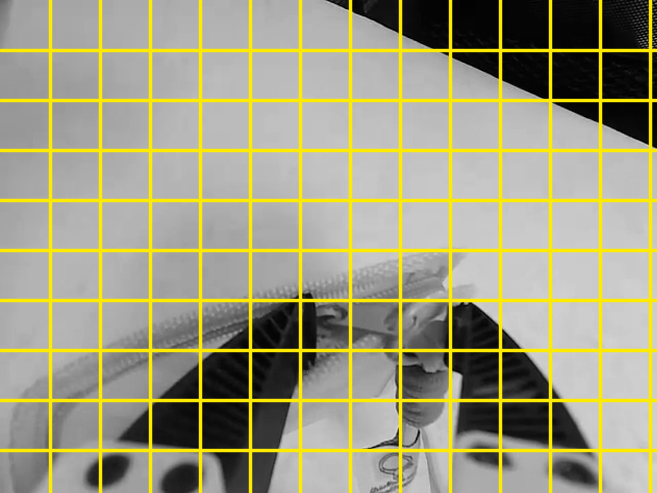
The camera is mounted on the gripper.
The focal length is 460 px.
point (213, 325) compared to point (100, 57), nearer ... point (213, 325)
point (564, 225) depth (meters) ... 0.320
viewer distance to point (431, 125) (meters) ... 0.341
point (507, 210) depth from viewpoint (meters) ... 0.322
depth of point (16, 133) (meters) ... 0.328
